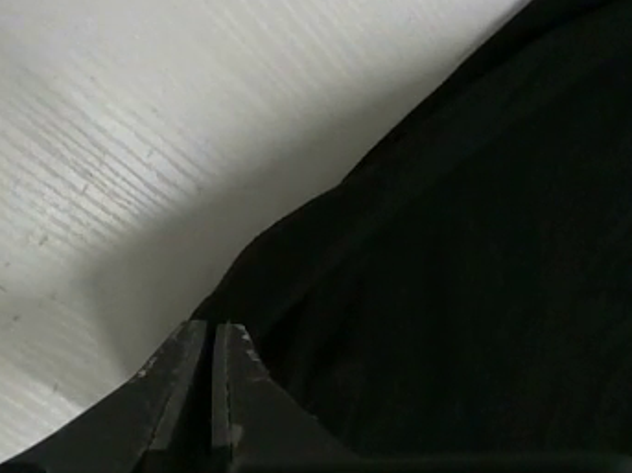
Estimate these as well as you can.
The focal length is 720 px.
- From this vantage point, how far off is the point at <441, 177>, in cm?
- Roughly 25.9 cm.
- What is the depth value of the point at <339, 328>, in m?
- Roughly 0.238 m.
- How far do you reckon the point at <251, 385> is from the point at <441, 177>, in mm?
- Roughly 169 mm.
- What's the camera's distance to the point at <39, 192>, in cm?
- Roughly 17.4 cm.
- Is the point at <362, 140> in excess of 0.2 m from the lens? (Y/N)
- Y.
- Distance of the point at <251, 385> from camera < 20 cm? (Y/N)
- Y.
